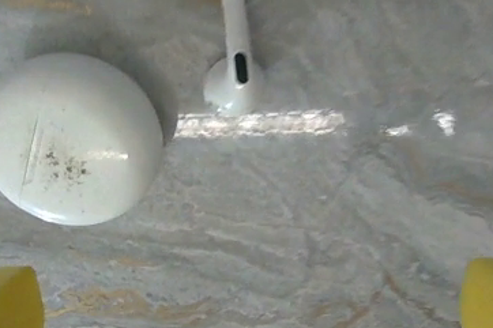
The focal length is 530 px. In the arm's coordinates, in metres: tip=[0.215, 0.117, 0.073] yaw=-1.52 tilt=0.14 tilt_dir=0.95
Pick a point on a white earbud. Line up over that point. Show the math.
White earbud: pixel (233, 83)
Spot straight below the gripper: (272, 134)
Gap right in the image ~ -0.010 m
Gap up in the image ~ 0.018 m
Image right, in the arm's axes = (cos(yaw), sin(yaw)) = (cos(-1.52), sin(-1.52)) = (0.051, -0.999)
Image up, in the arm's axes = (-sin(yaw), cos(yaw)) = (0.999, 0.051)
Move = gap right * image right + gap up * image up = -0.010 * (0.051, -0.999) + 0.018 * (0.999, 0.051) = (0.017, 0.011) m
Goal = tip + move = (0.215, 0.117) + (0.017, 0.011) = (0.232, 0.128) m
Length of the move = sqrt(0.017**2 + 0.011**2) = 0.02025 m
Lined up before the move (within 0.02 m)? 0.02025 >= 0.02, so no
